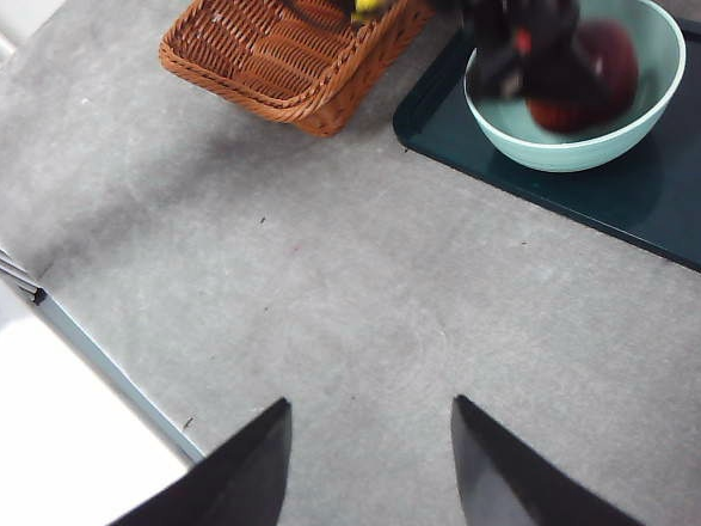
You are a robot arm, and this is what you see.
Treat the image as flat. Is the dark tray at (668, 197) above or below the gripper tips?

Above

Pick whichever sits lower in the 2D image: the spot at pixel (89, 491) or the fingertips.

The spot at pixel (89, 491)

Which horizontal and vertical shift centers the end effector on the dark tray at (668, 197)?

7 inches to the right; 0 inches up

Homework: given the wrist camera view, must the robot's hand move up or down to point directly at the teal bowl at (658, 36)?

Up

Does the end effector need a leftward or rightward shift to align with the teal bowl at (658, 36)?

Right

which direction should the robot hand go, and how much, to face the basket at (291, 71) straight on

3 inches to the left; 3 inches up

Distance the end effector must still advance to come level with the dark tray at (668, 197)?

~8 inches

